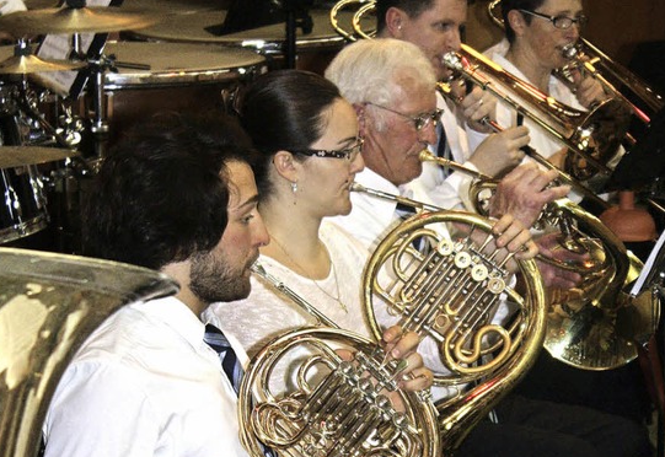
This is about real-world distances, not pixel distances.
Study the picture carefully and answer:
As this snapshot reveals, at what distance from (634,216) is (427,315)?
2.14 meters

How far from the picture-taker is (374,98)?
545cm

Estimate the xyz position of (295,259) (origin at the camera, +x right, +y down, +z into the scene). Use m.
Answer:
(-0.08, 0.06, 4.68)

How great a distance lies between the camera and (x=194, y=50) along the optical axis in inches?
311

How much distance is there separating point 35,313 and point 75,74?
4972 mm

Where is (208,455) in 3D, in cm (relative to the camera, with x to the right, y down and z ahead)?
(-19, 34, 342)

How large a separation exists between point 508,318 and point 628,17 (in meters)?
6.60

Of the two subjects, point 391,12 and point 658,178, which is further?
point 391,12

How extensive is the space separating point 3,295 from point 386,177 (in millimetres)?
3670

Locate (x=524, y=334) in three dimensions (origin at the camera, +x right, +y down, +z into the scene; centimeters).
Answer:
(39, 22, 463)

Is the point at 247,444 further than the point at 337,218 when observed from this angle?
No

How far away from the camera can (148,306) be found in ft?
11.6

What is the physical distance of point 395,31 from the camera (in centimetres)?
687

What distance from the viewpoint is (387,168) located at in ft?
17.9

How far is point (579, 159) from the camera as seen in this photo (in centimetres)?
656

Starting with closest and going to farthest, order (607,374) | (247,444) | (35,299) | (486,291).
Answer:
(35,299)
(247,444)
(486,291)
(607,374)

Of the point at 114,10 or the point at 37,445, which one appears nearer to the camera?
the point at 37,445

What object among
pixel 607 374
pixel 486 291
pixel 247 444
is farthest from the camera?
pixel 607 374

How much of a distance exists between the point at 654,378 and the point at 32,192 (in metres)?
1.73

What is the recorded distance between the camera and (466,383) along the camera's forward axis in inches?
195

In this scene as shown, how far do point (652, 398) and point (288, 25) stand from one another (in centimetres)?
198

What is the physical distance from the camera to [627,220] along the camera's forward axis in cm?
660

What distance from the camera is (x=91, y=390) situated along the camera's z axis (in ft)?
10.5
